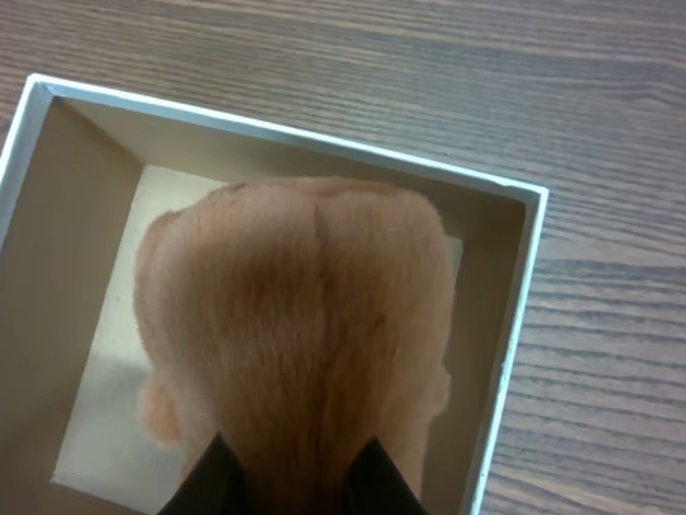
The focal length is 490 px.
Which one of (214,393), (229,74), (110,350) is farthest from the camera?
(229,74)

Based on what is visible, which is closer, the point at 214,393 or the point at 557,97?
the point at 214,393

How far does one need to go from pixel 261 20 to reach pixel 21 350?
0.215 metres

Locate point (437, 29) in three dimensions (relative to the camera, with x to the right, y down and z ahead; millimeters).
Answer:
(51, -126, 276)

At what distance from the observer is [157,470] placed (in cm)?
24.6

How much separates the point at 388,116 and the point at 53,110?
16.7cm

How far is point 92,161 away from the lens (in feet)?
0.683

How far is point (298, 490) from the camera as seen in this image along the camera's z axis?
2.83 inches

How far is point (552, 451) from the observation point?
0.249 m

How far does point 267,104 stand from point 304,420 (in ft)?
0.756

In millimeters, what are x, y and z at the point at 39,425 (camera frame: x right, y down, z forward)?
(-145, 80, 218)

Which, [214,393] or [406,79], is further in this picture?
[406,79]

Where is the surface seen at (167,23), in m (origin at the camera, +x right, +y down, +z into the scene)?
(-0.104, -0.139, 0.279)

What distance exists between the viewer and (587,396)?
9.92 inches

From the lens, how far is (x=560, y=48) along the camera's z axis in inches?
10.78

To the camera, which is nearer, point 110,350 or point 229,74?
point 110,350

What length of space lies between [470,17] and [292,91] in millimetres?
106

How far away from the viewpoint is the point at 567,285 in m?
0.259

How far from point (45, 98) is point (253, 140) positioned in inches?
3.06

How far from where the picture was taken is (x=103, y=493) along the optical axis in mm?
245

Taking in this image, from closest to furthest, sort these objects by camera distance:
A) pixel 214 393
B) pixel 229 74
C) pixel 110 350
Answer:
1. pixel 214 393
2. pixel 110 350
3. pixel 229 74

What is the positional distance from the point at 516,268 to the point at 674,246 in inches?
5.87

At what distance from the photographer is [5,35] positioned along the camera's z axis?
0.279 meters
